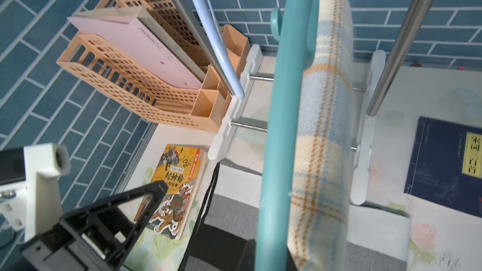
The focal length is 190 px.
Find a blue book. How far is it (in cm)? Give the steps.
Location: (449, 173)
Edge pixels: (446, 206), (462, 125)
Size in pixels = √((462 - 446)² + (206 - 125)²) = 83 px
Physical size ≈ 18.4 cm
Depth = focal length · physical size / size in pixels = 190 · 18.4 / 83 = 42.1 cm
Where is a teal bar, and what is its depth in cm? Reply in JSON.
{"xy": [272, 187], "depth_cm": 6.0}
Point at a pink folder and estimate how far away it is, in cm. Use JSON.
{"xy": [127, 34], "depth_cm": 39.2}
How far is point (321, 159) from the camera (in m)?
0.132
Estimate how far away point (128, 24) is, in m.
0.363
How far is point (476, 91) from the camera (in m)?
0.456
